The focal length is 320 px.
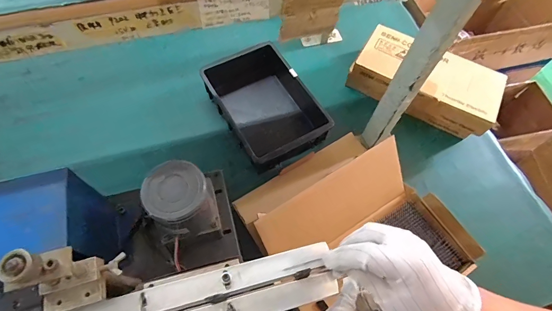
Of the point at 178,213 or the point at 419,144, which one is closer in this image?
the point at 178,213

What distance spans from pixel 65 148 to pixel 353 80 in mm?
756

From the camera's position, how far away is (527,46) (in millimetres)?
1253

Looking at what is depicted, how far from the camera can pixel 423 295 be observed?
0.282m

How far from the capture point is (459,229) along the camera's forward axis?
63.6 cm

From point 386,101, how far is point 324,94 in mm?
318

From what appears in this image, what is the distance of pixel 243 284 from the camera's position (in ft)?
1.089

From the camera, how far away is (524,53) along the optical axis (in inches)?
49.73

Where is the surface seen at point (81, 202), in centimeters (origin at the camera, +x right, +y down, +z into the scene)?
(-23.6, 5.8, 39.0)

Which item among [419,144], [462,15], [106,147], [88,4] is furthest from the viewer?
[106,147]

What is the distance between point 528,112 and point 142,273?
5.976 ft

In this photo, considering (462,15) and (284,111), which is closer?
(462,15)

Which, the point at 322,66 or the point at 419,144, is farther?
the point at 322,66

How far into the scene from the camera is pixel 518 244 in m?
0.692

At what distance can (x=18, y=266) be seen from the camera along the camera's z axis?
0.771 feet

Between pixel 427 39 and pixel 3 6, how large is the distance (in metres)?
0.538

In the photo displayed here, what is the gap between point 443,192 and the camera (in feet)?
2.446

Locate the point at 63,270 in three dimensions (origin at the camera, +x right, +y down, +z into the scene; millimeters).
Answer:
(-174, 94, 262)

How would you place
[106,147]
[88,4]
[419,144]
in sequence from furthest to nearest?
[106,147]
[419,144]
[88,4]

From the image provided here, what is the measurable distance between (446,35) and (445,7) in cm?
4.3

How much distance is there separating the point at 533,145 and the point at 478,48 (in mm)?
539

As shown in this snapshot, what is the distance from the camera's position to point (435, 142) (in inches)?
30.91

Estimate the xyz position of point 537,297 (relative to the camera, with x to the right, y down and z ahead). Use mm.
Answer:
(529, 286, 647)
